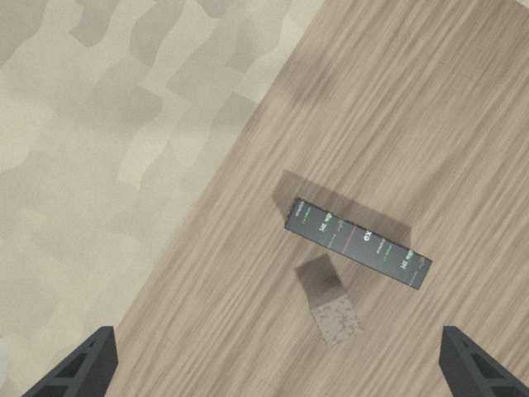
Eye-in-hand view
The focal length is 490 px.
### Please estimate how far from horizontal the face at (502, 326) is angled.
0°

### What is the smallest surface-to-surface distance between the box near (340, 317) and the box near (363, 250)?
2.4cm

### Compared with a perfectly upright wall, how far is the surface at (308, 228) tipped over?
90°

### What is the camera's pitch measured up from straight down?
3°

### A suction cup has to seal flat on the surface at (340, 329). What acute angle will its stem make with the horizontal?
90°

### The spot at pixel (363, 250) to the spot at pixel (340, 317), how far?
5.3cm

